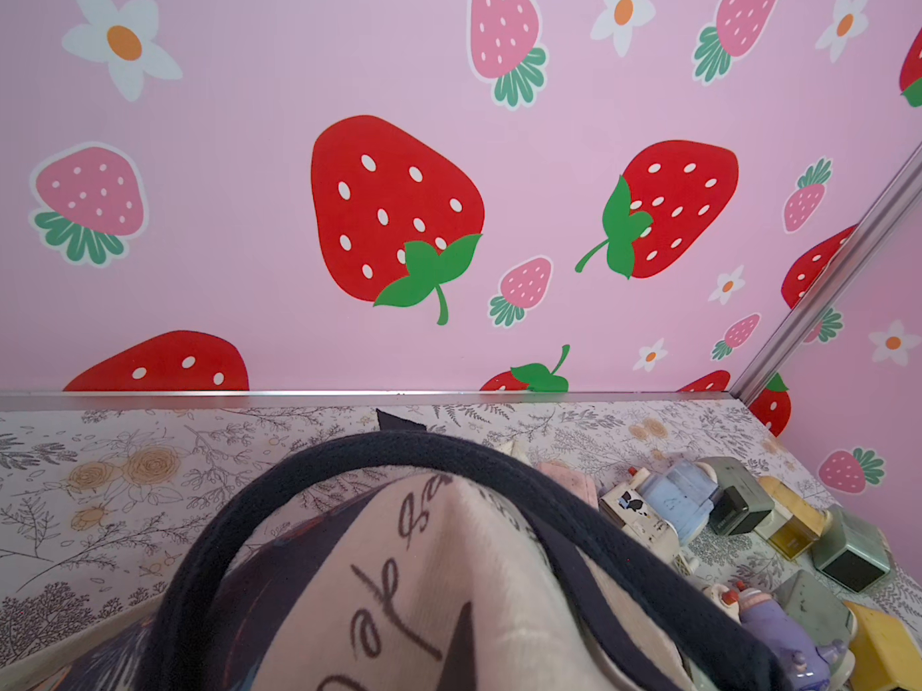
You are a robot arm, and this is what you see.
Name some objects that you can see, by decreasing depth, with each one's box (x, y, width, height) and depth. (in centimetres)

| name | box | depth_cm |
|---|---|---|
| yellow box | [758, 476, 69, 84] | 51.3 |
| gray green box | [812, 505, 81, 88] | 49.8 |
| gray green box | [699, 456, 75, 79] | 49.1 |
| light blue bottle | [639, 460, 78, 85] | 46.6 |
| gray green box | [773, 569, 83, 76] | 42.1 |

